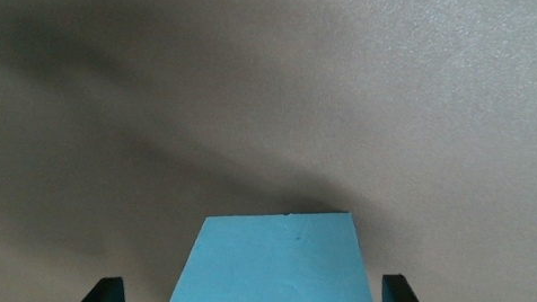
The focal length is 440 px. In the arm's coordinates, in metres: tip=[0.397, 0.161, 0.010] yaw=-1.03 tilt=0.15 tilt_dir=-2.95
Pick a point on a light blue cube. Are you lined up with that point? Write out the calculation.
Light blue cube: pixel (271, 284)
Going straight down, the gripper lands at: (254, 282)
Gap right in the image ≈ 0.009 m
Gap up in the image ≈ 0.020 m
Image right, in the arm's axes = (cos(yaw), sin(yaw)) = (cos(-1.03), sin(-1.03)) = (0.515, -0.857)
Image up, in the arm's axes = (-sin(yaw), cos(yaw)) = (0.857, 0.515)
Move = gap right × image right + gap up × image up = 0.009 × (0.515, -0.857) + 0.020 × (0.857, 0.515) = (0.022, 0.003) m
Target = tip + move = (0.397, 0.161) + (0.022, 0.003) = (0.419, 0.164) m
Length of the move = √(0.022² + 0.003²) = 0.022 m
Lined up (within 0.02 m)? 0.022 ≥ 0.02, so no
